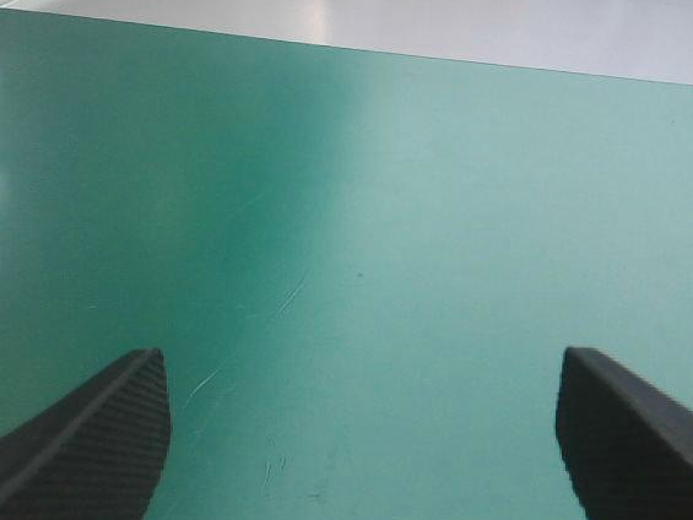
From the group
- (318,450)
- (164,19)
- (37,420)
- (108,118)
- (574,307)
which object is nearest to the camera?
(37,420)

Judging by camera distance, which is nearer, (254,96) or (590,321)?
(590,321)

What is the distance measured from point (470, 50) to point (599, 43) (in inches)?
6.79

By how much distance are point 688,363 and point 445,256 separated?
14.3 cm

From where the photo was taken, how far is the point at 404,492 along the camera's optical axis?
0.852ft

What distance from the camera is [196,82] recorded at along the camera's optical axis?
0.569 meters

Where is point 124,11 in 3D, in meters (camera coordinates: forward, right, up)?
(0.723, -0.266, 0.299)

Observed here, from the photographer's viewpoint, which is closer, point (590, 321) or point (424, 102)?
point (590, 321)

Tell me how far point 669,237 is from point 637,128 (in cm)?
16.9

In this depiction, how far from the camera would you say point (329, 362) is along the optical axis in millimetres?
311

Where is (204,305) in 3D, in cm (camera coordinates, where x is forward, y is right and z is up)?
(33.8, -7.9, -2.5)

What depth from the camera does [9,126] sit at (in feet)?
1.585

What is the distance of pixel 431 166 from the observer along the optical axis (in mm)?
471

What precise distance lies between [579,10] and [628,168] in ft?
1.492

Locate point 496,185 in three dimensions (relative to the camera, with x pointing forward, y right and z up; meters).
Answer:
(0.451, 0.112, 0.056)

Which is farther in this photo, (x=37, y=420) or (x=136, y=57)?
(x=136, y=57)

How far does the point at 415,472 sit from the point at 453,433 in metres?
0.028

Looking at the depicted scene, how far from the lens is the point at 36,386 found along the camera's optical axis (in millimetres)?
291

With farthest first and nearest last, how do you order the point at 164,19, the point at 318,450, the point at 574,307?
the point at 164,19 > the point at 574,307 > the point at 318,450

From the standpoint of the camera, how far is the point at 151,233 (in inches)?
15.19

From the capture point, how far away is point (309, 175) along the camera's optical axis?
450mm

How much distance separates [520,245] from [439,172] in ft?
0.324

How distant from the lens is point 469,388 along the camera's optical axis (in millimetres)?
303
